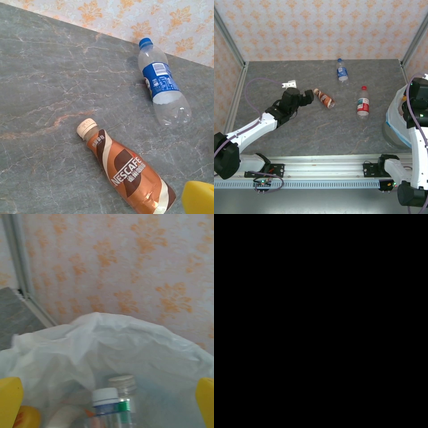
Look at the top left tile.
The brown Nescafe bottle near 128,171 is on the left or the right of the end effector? right
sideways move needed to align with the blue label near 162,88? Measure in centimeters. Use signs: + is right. 15.1
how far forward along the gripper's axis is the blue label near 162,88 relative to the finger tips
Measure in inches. 11.9
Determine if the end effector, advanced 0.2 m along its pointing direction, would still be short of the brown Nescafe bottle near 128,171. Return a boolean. false
